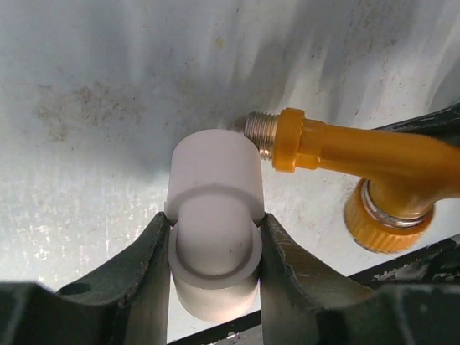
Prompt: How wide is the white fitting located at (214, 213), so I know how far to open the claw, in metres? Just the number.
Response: 0.029

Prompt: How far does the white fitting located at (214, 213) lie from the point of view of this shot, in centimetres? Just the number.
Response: 11.9

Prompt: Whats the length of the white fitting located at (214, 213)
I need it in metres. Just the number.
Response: 0.070

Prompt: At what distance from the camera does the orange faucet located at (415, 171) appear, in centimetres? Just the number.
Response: 13.6

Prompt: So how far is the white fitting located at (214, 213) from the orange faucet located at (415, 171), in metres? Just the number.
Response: 0.079

